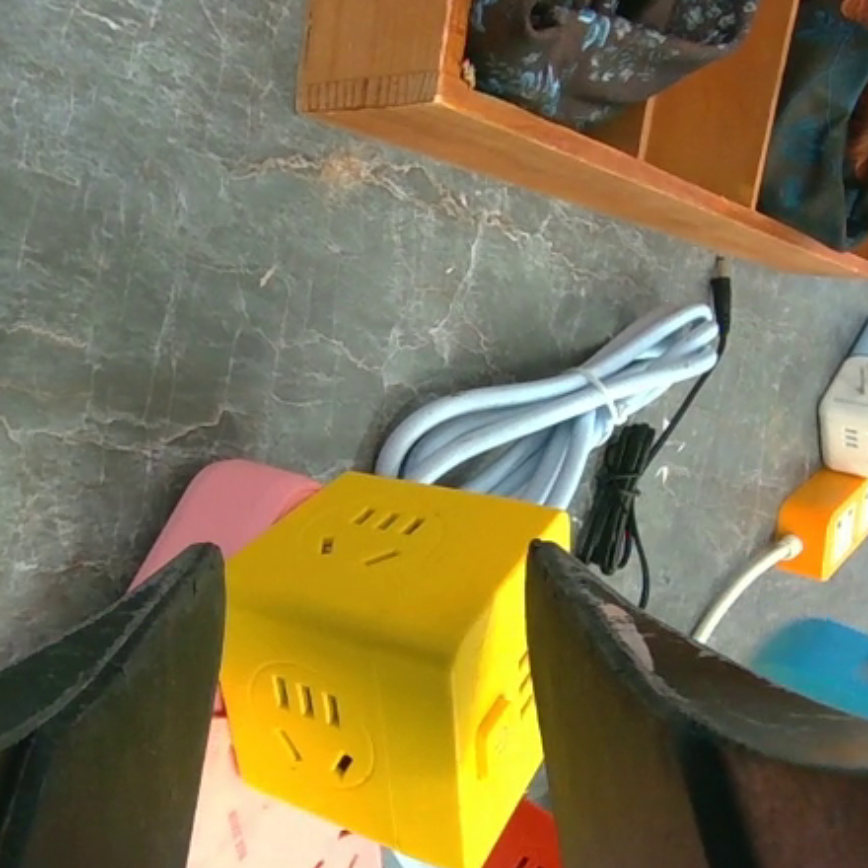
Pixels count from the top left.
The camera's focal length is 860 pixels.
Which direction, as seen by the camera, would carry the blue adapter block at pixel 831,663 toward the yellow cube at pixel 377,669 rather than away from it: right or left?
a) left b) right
a) left
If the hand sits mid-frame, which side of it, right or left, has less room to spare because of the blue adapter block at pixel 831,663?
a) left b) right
b) right
